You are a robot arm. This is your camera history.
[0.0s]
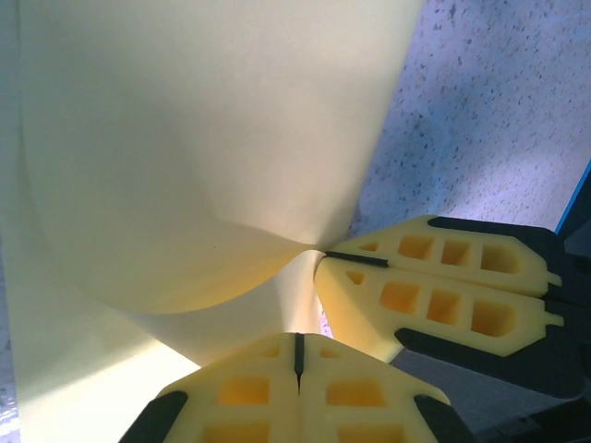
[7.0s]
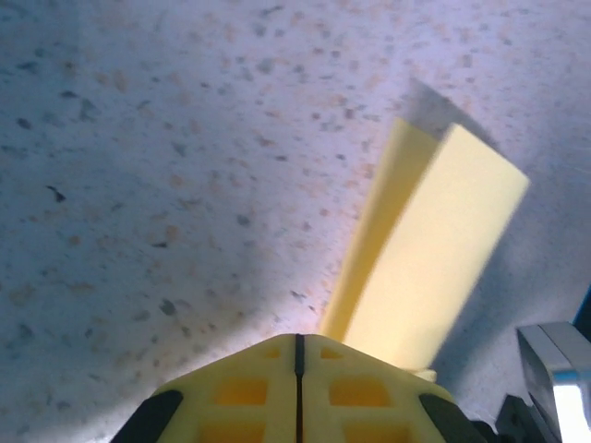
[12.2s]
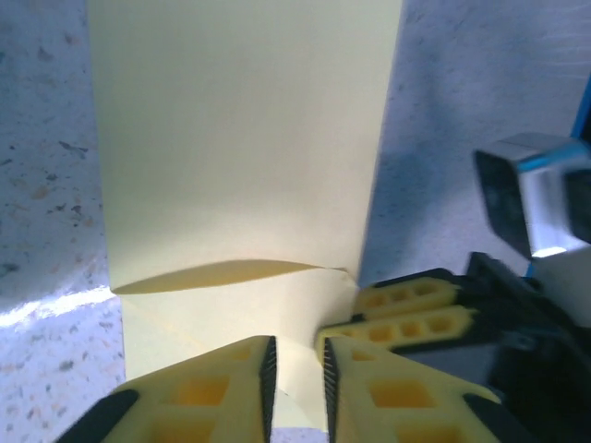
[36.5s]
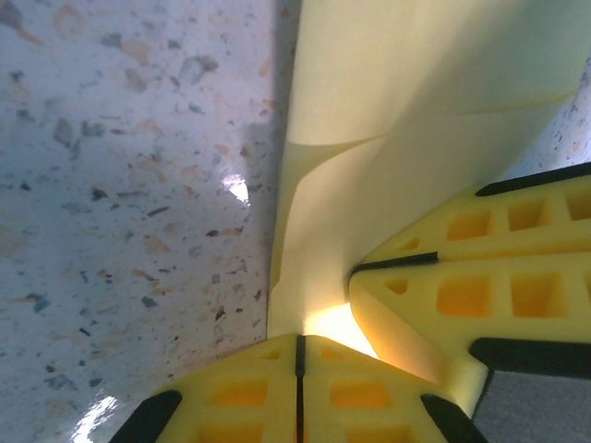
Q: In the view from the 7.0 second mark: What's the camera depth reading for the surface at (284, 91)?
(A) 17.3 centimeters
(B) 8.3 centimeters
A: B
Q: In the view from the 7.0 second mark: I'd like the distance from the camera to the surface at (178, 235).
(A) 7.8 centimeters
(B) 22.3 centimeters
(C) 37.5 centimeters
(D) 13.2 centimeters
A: A
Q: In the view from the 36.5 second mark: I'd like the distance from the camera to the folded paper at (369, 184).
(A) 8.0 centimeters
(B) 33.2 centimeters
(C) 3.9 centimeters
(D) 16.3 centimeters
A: A
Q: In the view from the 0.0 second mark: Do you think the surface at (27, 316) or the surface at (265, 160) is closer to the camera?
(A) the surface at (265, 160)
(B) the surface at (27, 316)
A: B
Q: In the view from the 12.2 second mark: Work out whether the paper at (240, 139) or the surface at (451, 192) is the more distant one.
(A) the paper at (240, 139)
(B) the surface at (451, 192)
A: B
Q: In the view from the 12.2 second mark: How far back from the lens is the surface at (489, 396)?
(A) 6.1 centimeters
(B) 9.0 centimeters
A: A
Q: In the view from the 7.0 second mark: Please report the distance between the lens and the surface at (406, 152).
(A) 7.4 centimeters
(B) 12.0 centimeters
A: B
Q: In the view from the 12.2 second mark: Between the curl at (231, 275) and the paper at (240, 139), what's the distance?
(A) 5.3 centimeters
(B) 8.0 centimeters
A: A
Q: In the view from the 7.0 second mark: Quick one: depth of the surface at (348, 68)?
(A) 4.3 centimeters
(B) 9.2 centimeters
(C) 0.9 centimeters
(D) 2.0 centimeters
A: B
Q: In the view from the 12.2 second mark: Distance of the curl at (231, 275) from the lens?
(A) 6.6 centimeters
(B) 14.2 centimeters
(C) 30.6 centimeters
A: B
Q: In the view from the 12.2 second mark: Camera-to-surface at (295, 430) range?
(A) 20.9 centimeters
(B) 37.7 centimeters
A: A
